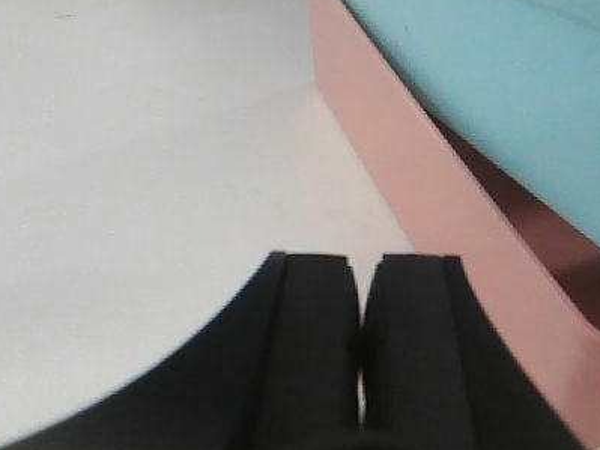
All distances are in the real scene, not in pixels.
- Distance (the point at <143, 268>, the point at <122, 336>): 0.039 m.
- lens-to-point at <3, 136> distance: 0.440 m.
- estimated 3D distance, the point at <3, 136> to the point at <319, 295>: 0.385 m.
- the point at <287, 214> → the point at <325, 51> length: 0.098 m.
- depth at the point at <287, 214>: 0.402 m.
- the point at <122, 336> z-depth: 0.351 m.
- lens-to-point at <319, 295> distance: 0.102 m.
